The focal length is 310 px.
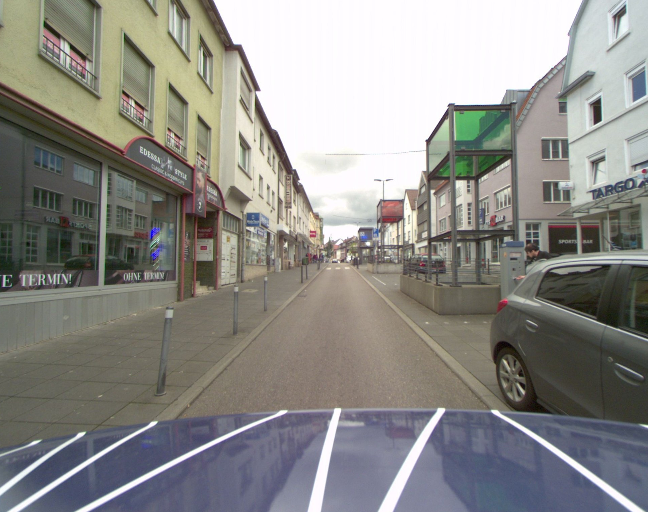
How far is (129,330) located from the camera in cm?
644

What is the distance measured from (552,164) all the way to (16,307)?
26.6 metres

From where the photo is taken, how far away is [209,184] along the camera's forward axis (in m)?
10.3

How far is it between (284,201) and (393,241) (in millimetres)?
47415

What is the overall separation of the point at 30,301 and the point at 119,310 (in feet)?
6.41

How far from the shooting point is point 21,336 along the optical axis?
185 inches

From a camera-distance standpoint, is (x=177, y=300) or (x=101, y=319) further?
(x=177, y=300)

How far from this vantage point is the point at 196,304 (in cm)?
956

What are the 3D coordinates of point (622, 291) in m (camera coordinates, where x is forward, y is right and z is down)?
(1.87, 1.91, 0.22)

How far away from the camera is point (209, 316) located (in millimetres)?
7982

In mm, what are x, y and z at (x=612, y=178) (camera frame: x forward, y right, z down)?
(13215, 13060, -3498)

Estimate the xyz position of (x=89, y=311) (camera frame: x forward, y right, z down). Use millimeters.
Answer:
(5981, -4384, 1048)

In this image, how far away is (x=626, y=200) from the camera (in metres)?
12.5

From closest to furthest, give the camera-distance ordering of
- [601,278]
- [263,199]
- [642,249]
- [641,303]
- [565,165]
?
[641,303] < [601,278] < [642,249] < [263,199] < [565,165]

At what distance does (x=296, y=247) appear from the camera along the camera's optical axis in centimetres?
3518

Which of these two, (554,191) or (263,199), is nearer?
(263,199)

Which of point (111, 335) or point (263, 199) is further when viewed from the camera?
point (263, 199)

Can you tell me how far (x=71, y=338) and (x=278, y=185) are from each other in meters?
19.6

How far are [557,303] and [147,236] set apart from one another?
4028cm

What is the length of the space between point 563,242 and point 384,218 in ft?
40.5

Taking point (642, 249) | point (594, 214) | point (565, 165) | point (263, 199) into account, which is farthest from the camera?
point (565, 165)

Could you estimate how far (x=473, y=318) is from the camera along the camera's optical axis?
273 inches

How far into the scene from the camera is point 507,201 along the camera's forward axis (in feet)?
81.5
